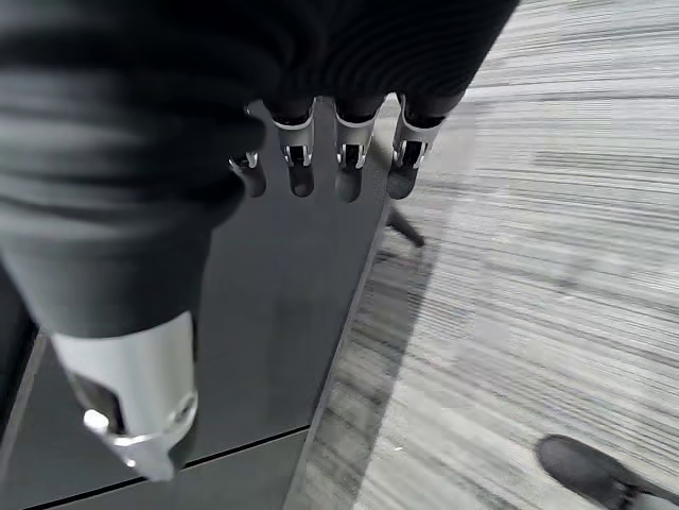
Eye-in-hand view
How far does the surface at (309, 262) lie from the point of view of this shot (m)? Reply in plain English.
I'd say 0.322 m.

Estimate the distance from the camera to the surface at (567, 423). Answer in m. Reply in plain English.
Approximately 0.493 m.

How much distance lies between the surface at (613, 88) and the surface at (338, 481), point to point (m)? Reply in plain English.
I'd say 0.867 m.

